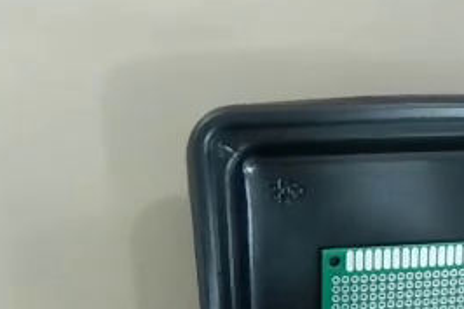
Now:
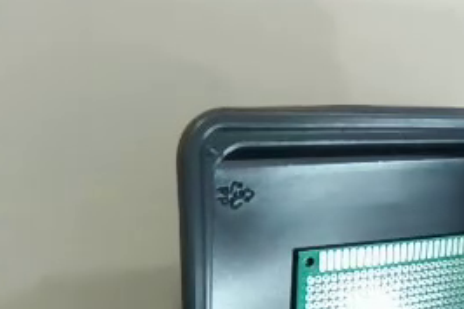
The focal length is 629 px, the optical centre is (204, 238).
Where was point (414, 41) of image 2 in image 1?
[123, 95]
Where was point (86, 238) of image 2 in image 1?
out of view
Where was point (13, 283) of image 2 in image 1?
out of view
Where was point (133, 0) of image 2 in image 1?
out of view
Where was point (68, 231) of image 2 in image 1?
out of view
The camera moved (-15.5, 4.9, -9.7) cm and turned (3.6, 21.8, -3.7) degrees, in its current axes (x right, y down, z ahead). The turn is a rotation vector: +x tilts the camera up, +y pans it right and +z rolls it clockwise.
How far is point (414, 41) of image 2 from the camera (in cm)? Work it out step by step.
In image 1: (123, 95)
Lens distortion: too large to triangulate
Estimated depth ≈ 23.1 cm
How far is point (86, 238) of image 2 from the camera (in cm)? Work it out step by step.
In image 1: out of view, so can't triangulate
Estimated depth ≈ 19.9 cm
